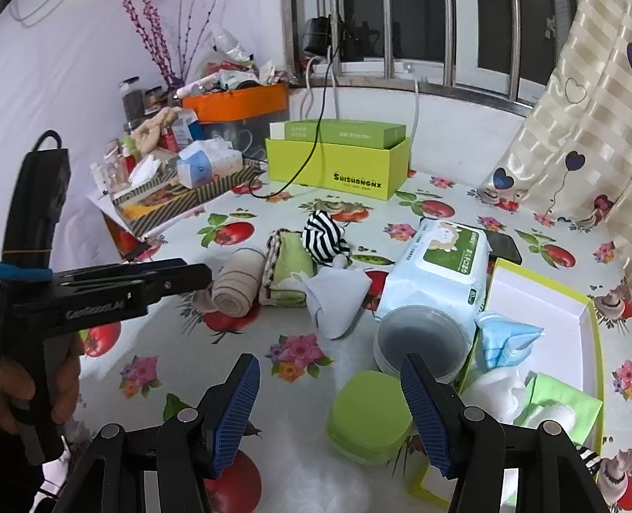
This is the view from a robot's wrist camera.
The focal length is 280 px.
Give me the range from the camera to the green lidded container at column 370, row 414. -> 14.5 cm
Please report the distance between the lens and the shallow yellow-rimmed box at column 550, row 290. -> 26.3 cm
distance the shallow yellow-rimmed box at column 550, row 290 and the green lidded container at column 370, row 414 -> 29.3 cm
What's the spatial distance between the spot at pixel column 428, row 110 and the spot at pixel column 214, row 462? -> 65.9 cm
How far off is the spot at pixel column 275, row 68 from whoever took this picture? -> 65.3 cm
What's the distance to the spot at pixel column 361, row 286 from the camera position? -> 25.6 cm
